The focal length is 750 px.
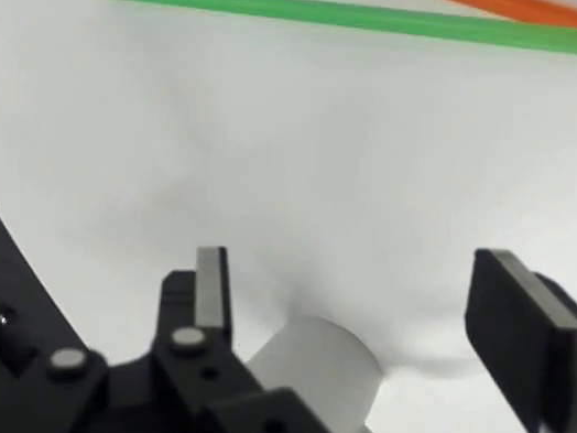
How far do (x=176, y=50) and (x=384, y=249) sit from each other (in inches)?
5.31

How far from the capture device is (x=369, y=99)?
0.305 meters

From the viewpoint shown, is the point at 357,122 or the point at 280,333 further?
the point at 280,333

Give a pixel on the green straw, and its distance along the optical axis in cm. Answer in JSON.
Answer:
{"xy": [335, 14], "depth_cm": 28.5}

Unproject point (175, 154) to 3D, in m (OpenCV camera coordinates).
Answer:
(-0.062, -0.034, 0.404)

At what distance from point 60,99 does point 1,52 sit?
0.047 meters

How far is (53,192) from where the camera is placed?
0.514m

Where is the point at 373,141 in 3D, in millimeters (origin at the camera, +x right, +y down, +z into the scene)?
(34, -31, 317)

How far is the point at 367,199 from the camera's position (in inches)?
13.50

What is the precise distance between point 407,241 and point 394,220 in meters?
0.012

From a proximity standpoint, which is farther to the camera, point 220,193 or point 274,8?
point 220,193

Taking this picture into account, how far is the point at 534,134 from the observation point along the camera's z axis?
27.4 cm

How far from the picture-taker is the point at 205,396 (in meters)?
0.107

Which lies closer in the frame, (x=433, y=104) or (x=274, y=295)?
(x=433, y=104)

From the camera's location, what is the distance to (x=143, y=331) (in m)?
0.575

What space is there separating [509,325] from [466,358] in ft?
0.747

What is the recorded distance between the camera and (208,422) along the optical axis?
0.098 metres

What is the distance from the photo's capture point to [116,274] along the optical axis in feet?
1.776
